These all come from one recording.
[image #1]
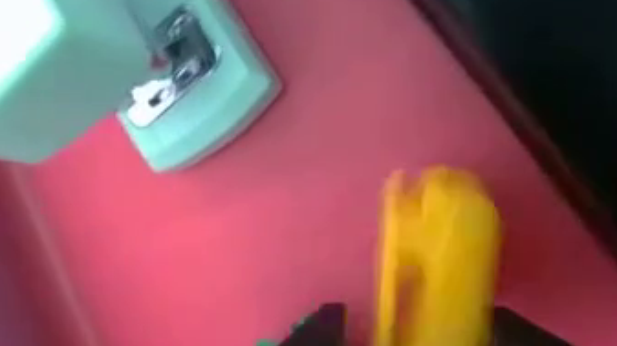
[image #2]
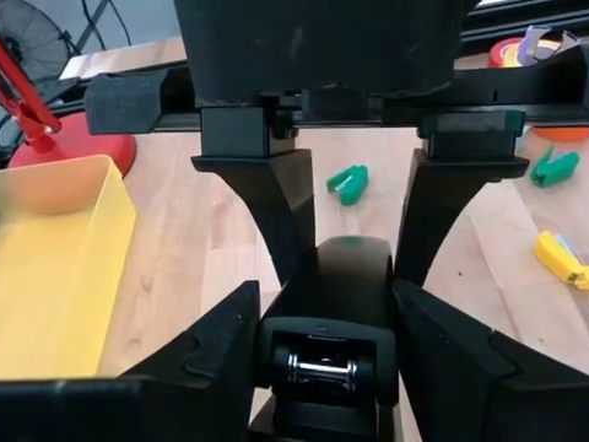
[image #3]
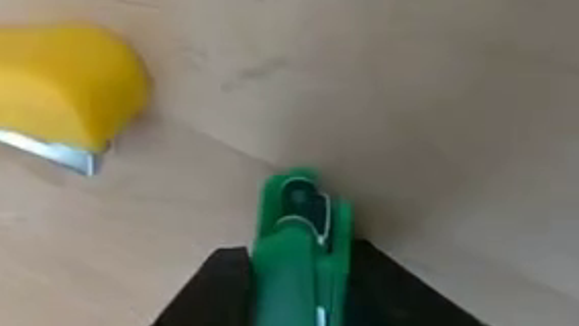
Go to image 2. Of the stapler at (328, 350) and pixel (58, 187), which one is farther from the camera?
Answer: It would be pixel (58, 187).
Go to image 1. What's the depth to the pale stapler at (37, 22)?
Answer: The camera is 7.5 centimeters from the pale stapler at (37, 22).
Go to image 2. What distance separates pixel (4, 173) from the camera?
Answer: It's 38.3 centimeters away.
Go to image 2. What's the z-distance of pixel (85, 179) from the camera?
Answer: About 39.0 centimeters from the camera.
